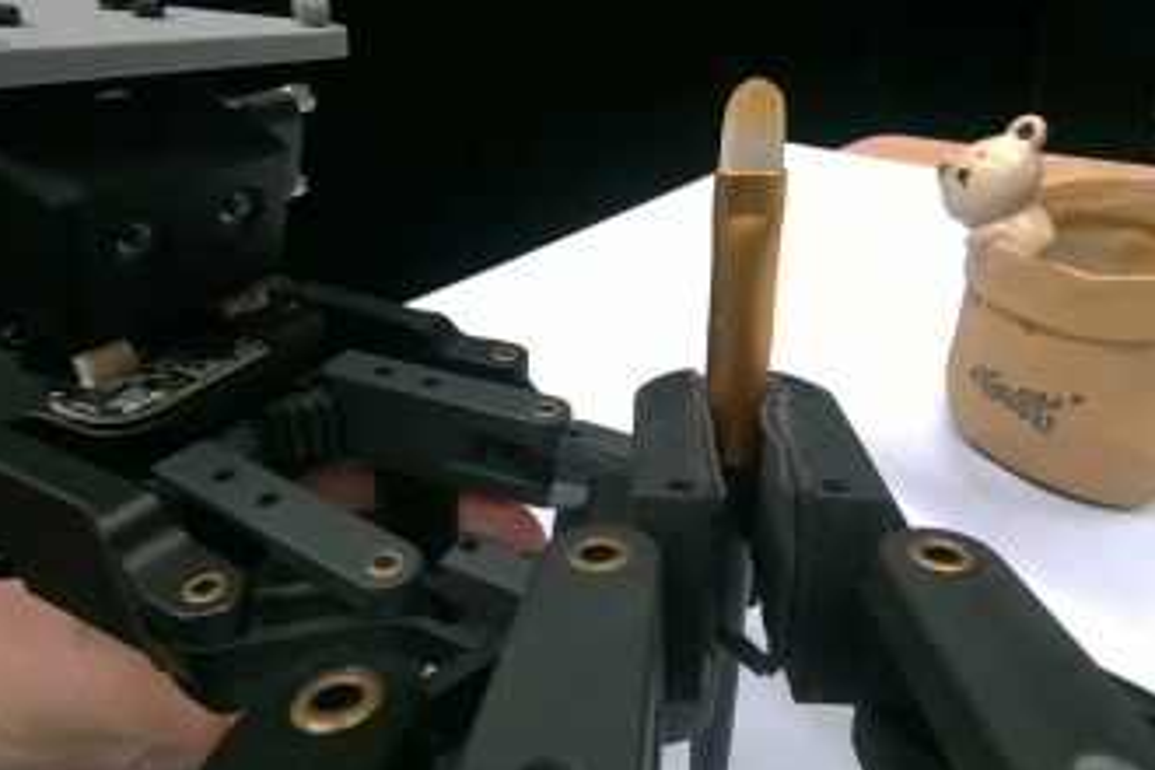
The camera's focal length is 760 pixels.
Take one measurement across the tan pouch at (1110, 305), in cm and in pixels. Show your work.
Actual span ≈ 9.9 cm
Edges: (1065, 490), (1142, 181)
Span in the image = √((1142 - 1065)² + (490 - 181)²) = 318 px
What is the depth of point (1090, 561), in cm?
21.5
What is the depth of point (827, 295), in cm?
38.0
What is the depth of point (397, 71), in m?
0.93
